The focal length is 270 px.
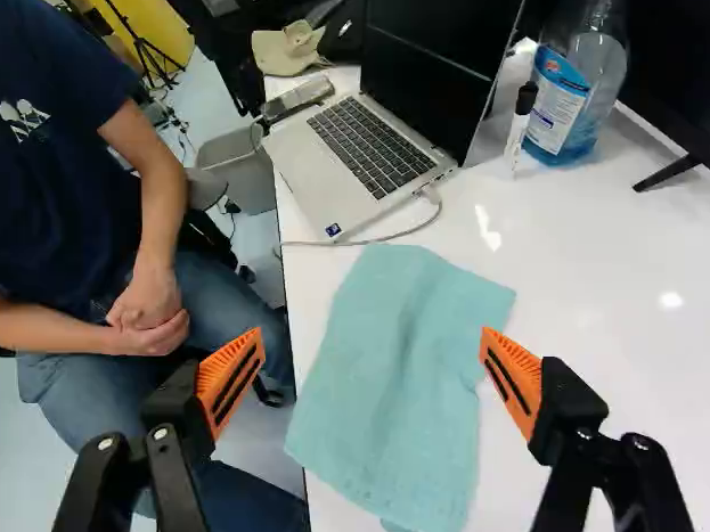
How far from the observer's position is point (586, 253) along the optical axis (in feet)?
0.926

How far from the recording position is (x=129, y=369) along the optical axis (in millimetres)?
591

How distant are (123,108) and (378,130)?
1.568 ft

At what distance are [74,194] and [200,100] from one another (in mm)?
2874

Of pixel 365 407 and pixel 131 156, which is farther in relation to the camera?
pixel 131 156

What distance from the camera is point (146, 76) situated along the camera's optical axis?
3206mm

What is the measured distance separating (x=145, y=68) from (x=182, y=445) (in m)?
4.452

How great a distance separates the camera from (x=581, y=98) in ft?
0.915

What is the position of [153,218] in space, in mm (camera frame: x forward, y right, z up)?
(557, -398, 94)

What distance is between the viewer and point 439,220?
35.4 centimetres

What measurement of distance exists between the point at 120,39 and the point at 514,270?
4.461 metres

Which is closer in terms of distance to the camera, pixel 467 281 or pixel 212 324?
pixel 467 281

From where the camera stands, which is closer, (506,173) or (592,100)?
(592,100)

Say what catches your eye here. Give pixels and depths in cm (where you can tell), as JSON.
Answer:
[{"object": "laptop", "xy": [374, 145], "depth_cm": 44.6}, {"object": "cable", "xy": [409, 231]}, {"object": "table", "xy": [597, 320], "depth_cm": 24.6}]

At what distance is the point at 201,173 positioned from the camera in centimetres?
67.0

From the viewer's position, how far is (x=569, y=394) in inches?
3.94

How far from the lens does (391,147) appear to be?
43.3cm

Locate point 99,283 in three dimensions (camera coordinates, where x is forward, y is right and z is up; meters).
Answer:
(0.594, -0.540, -0.037)
